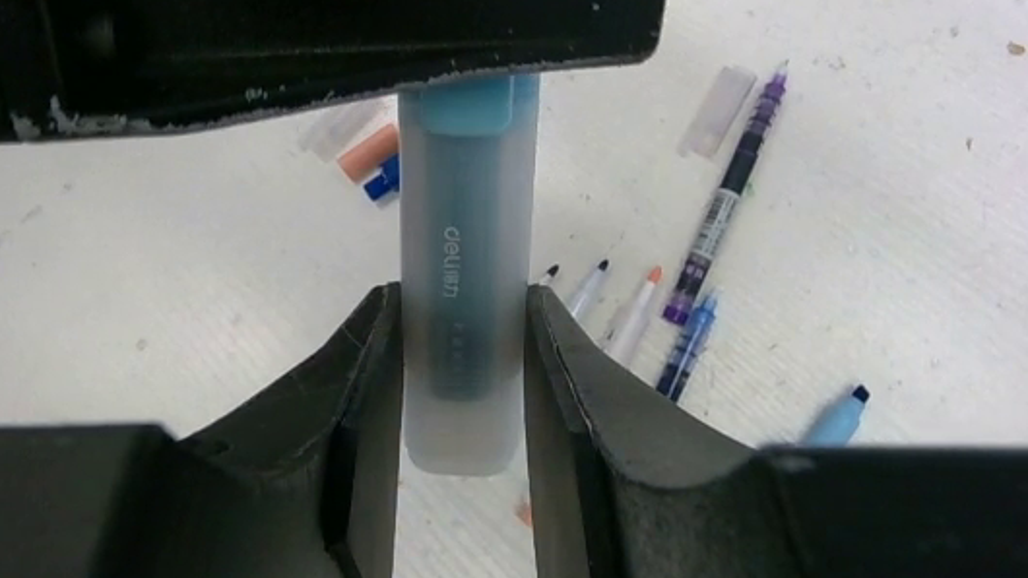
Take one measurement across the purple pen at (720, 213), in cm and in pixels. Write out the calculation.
Real size ≈ 12.2 cm
Opposite edges: (673, 320), (786, 64)
Apparent size = sqrt((786 - 673)^2 + (320 - 64)^2) = 280 px
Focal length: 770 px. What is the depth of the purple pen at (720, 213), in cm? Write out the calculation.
Distance from the camera = focal length * real size / apparent size = 770 * 12.2 / 280 = 33.5 cm
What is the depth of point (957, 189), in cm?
30.1
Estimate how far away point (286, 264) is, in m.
0.343
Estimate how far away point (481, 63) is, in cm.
10.4
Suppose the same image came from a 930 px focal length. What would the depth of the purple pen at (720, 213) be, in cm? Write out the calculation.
Distance from the camera = focal length * real size / apparent size = 930 * 12.2 / 280 = 40.5 cm
